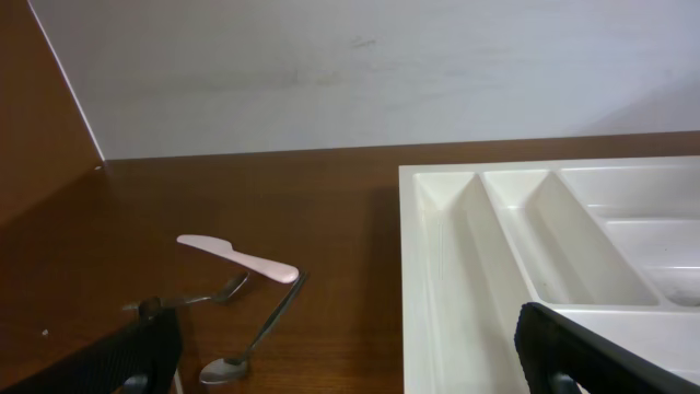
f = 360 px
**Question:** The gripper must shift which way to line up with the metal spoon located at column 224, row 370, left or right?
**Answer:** left

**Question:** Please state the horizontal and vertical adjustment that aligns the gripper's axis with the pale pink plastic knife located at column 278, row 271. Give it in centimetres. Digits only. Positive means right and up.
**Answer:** (-7.4, -15.4)

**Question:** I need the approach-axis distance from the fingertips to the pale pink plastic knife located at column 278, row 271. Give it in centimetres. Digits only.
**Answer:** 22.0

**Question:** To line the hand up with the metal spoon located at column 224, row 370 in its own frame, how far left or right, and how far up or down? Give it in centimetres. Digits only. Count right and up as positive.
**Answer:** (-9.5, -16.3)

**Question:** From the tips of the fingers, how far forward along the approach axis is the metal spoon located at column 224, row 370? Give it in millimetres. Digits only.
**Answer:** 111

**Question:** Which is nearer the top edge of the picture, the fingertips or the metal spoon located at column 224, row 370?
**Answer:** the fingertips

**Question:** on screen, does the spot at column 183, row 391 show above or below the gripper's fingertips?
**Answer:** below

